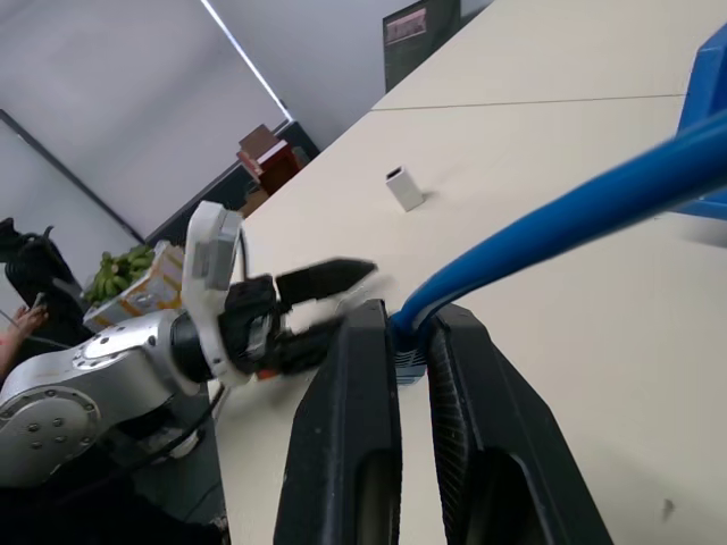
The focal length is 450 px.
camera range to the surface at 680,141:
4.3 centimeters
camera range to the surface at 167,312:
29.3 centimeters
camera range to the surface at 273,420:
30.6 centimeters
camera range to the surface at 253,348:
25.9 centimeters
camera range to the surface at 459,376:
6.9 centimeters
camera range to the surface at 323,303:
36.5 centimeters
